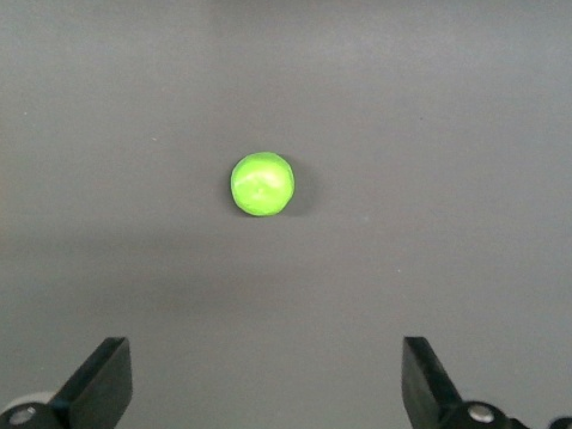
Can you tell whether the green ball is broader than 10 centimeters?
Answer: No
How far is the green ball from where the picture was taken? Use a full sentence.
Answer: The green ball appears at a camera distance of 53.0 centimeters.
